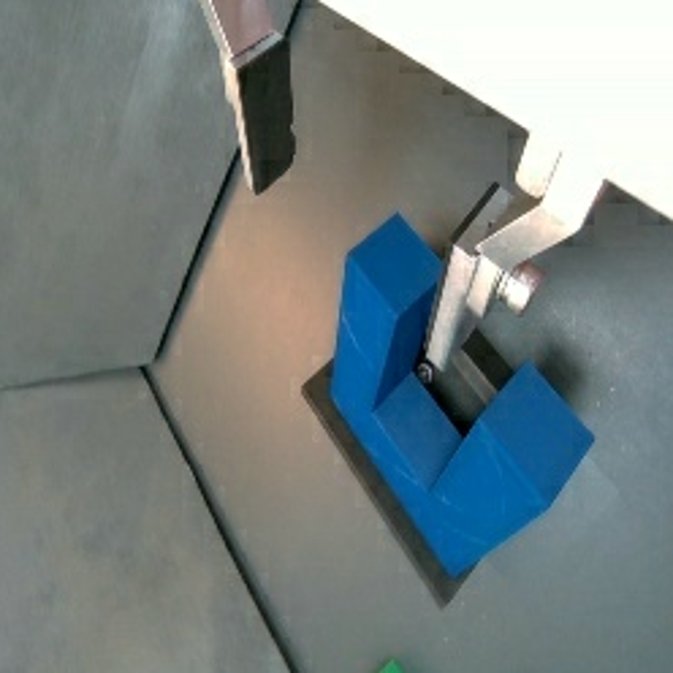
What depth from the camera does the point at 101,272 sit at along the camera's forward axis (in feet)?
1.158

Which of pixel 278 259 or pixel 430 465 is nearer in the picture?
pixel 430 465

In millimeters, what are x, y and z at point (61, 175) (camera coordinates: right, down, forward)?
(-214, -94, 320)

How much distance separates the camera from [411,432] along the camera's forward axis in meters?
0.213

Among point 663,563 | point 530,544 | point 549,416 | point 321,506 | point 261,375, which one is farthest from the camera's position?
point 261,375

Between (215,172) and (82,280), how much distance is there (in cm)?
13.9

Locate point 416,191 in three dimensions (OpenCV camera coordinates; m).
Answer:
(0.048, -0.065, 0.254)

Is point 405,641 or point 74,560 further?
point 74,560

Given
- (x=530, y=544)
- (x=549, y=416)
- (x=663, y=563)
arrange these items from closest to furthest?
(x=549, y=416) → (x=663, y=563) → (x=530, y=544)

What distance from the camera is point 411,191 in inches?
10.08

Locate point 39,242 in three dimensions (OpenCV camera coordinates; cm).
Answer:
(-24.5, -5.8, 33.9)

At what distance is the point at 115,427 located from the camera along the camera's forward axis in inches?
14.95

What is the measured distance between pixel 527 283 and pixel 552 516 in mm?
148

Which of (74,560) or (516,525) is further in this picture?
(74,560)

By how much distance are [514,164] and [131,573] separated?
0.352 m

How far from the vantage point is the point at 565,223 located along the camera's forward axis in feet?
0.282

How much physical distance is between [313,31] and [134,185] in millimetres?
163

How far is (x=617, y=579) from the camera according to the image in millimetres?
208

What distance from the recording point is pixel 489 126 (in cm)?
23.1

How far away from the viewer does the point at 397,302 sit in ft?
0.541

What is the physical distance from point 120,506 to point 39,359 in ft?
0.431

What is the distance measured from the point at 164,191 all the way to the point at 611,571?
34.4cm

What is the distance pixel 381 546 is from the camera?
0.909 feet
